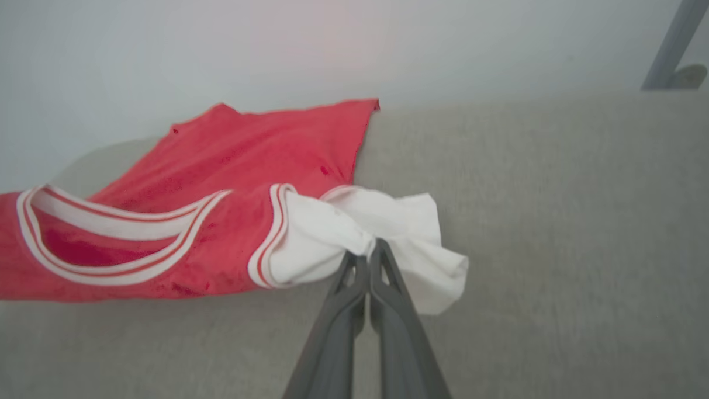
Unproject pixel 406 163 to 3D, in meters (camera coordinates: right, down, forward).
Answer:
(0.047, -0.032, 0.258)

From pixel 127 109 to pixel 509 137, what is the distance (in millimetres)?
716

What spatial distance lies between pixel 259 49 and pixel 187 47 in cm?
12.6

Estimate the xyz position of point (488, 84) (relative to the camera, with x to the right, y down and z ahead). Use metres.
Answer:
(0.200, -0.171, 0.422)

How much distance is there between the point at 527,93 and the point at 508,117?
0.212 metres

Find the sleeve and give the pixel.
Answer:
(362,228)

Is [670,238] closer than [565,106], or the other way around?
[670,238]

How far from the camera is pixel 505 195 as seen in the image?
21.2 cm

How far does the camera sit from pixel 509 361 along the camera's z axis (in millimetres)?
156

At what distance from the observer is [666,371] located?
0.441ft

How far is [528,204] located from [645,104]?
6.09 inches

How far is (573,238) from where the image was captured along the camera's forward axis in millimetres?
182

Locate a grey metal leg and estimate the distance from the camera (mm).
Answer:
(677, 41), 332 mm

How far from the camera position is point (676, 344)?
0.139 metres

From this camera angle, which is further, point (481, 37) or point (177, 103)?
point (177, 103)

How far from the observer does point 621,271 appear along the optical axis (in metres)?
0.164

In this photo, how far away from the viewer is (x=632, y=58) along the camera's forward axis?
354mm

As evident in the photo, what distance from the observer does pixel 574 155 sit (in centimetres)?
21.9
